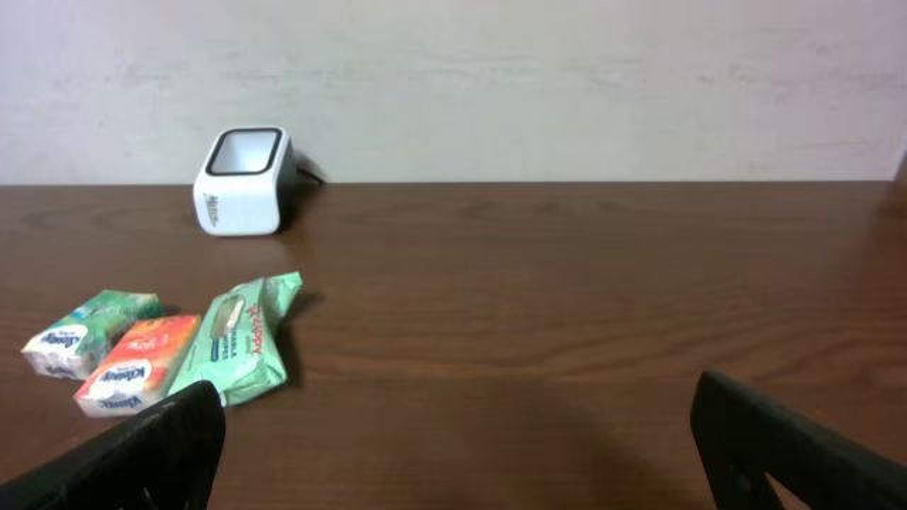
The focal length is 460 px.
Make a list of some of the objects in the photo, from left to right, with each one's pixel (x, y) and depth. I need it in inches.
- orange tissue pack: [139, 371], 11.3 in
- green snack packet: [234, 347], 11.7 in
- white electronic device: [244, 186], 18.3 in

